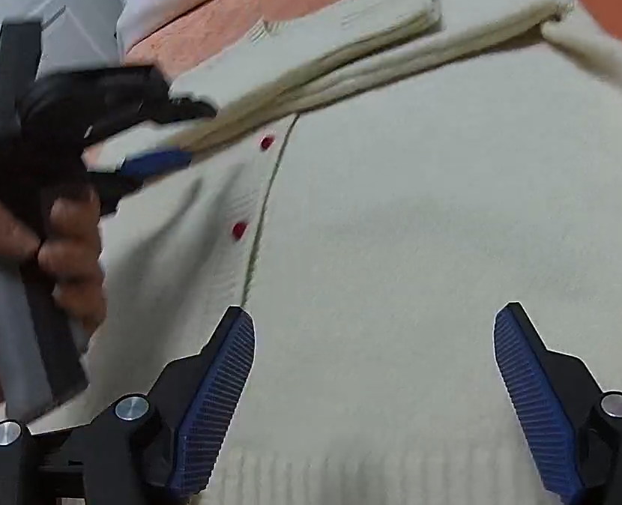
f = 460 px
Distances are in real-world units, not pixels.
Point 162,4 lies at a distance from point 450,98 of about 932 millimeters.
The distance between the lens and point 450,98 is 243 millimeters.
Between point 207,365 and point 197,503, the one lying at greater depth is point 197,503.
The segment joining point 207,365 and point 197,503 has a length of 116 millimeters.
